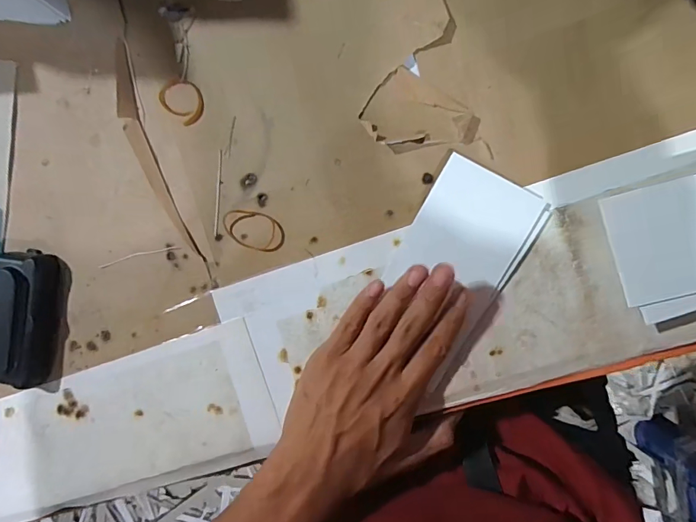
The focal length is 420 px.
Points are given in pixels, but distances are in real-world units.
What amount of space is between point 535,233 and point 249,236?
0.705 ft

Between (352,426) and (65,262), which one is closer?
(352,426)

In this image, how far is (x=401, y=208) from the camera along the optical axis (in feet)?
1.060

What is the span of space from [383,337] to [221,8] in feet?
0.930

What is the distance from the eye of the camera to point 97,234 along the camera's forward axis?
34.3 cm

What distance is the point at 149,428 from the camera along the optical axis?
1.121ft

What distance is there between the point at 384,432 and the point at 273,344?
0.352ft

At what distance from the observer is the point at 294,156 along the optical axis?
0.328 metres

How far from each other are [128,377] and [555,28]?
1.385 feet

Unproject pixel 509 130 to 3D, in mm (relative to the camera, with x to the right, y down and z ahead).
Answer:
(118, -95, 314)

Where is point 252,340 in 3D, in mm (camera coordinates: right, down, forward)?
(-76, 63, 335)

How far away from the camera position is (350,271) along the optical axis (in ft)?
1.075

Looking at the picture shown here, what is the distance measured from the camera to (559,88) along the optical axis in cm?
31.3

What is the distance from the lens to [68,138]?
34.5cm

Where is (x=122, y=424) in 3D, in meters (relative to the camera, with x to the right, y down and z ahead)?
(-0.185, 0.134, 0.345)

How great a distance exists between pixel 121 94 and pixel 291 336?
23.5 centimetres

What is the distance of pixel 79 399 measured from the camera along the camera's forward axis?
347 mm

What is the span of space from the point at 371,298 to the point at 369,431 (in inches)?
3.65

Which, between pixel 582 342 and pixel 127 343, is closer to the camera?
pixel 582 342

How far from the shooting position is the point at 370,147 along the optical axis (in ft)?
1.058

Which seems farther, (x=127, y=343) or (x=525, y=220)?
(x=127, y=343)
